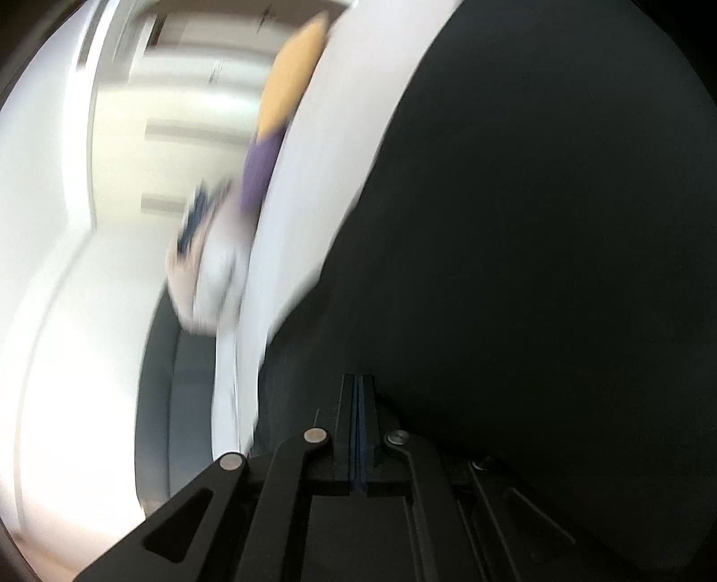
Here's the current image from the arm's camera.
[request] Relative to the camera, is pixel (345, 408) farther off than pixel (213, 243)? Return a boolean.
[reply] false
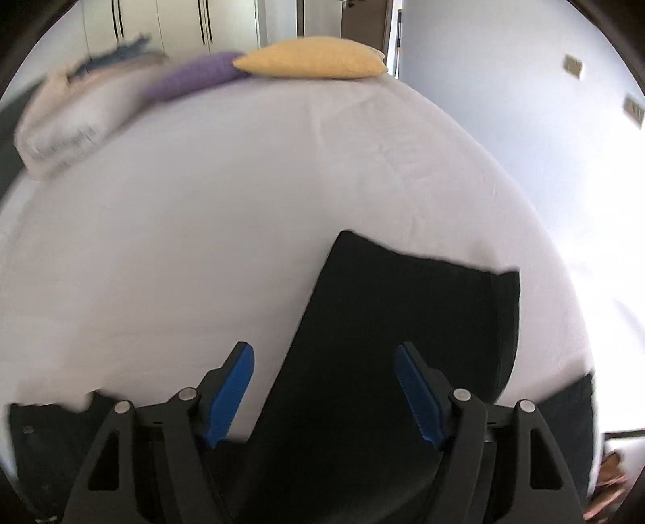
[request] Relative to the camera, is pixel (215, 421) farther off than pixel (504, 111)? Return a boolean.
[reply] false
